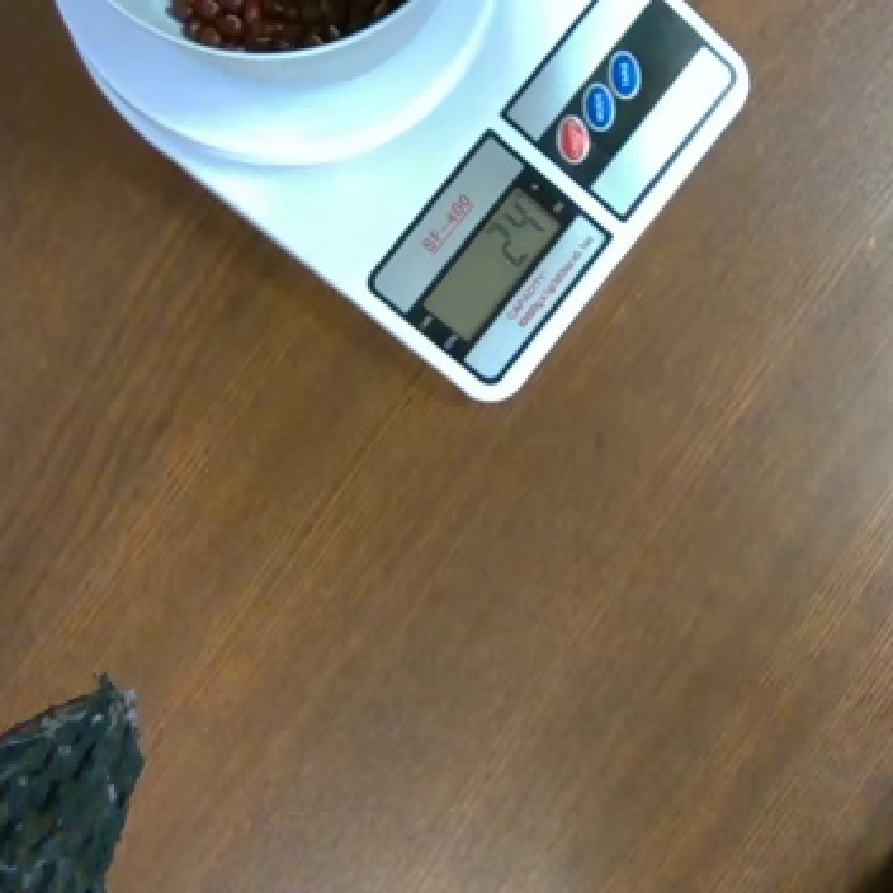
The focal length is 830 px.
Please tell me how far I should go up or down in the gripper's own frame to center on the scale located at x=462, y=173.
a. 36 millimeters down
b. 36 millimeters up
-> b. 36 millimeters up
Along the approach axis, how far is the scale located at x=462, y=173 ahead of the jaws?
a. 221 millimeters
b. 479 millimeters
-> a. 221 millimeters
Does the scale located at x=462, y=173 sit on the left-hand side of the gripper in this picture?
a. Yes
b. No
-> a. Yes
